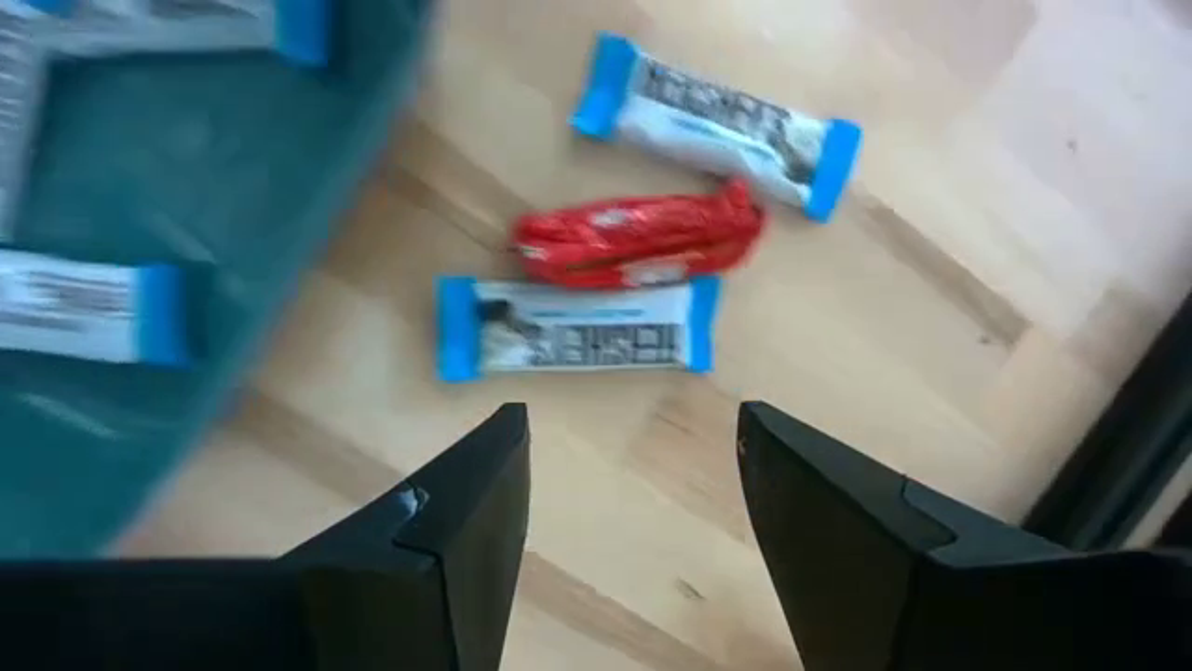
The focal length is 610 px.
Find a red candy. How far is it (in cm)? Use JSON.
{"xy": [619, 243], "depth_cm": 18.9}
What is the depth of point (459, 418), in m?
0.209
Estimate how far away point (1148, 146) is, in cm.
22.1
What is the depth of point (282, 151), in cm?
18.9
